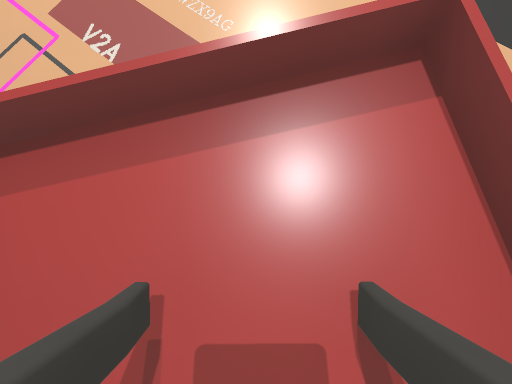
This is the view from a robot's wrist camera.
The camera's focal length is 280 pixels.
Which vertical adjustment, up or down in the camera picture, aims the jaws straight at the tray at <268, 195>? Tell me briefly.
Up, as the camera sees it.
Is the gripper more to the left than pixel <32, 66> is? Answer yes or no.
no
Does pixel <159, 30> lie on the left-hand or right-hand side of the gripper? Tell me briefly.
Left, as far as I can tell.
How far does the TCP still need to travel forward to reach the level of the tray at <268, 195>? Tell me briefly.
Still 32mm.
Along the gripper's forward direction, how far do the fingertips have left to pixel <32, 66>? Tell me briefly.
Estimated 78mm.
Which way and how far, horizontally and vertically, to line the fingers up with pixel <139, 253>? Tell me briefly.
66mm to the left and 17mm up in the gripper's frame.
